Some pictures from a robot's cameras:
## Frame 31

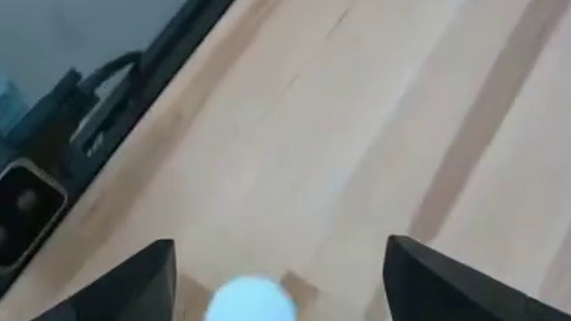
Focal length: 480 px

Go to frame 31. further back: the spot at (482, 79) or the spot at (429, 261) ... the spot at (482, 79)
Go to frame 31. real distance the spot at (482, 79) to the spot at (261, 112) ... 10.5 centimetres
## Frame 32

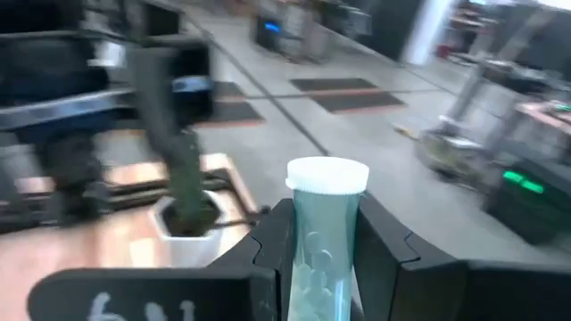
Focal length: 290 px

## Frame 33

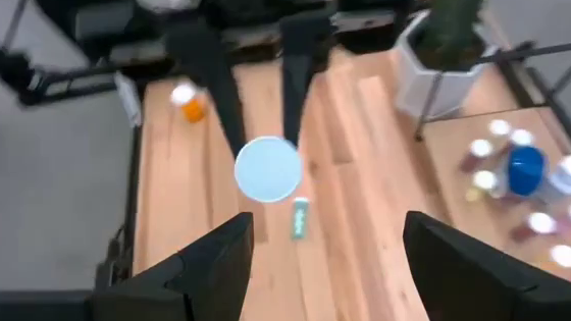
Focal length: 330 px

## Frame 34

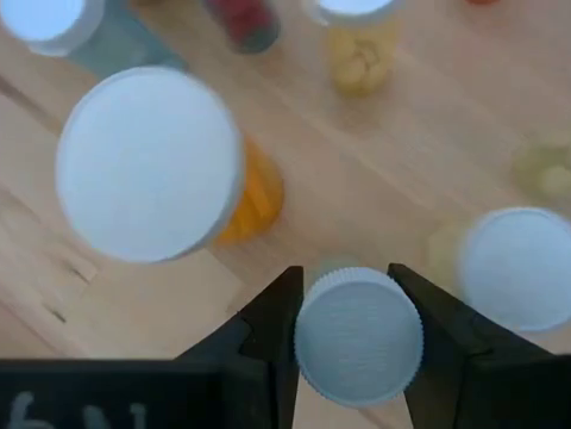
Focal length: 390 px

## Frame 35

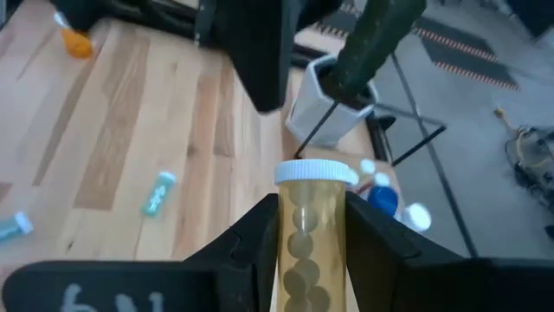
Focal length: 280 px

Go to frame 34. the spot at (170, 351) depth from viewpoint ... 20.7 centimetres
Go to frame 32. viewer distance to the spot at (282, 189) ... 226.5 centimetres
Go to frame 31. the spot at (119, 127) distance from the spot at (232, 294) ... 12.2 centimetres
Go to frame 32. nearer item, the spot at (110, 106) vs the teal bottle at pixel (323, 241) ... the teal bottle at pixel (323, 241)
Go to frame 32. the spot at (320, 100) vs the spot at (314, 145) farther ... the spot at (320, 100)
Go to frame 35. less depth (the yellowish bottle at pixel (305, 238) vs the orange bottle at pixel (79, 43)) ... the yellowish bottle
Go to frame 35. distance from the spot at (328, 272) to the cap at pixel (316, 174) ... 3.1 centimetres
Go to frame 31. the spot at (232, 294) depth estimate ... 14.0 centimetres
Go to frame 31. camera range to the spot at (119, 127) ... 22.6 centimetres
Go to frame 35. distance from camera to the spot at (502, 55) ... 396.3 centimetres
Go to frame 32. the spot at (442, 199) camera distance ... 255.0 centimetres
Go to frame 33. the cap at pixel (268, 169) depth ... 13.2 centimetres
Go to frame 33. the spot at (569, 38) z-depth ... 169.4 centimetres
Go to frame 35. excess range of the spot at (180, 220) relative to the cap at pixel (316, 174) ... 32.1 centimetres
